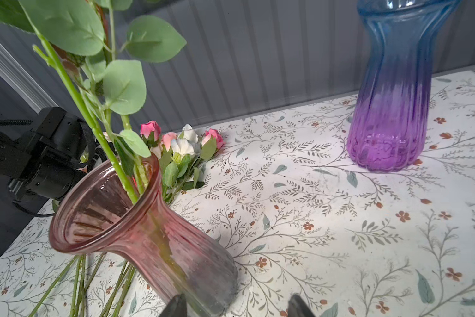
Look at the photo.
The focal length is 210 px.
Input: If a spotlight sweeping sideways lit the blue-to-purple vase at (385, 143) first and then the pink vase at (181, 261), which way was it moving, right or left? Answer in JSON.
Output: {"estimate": "left"}
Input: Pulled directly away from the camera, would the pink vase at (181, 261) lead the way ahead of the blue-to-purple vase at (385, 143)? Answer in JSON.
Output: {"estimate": "no"}
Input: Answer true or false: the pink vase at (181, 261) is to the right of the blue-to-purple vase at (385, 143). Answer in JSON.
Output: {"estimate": "false"}
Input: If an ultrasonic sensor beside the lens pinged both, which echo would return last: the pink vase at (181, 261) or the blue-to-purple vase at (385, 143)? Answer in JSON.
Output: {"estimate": "the blue-to-purple vase"}
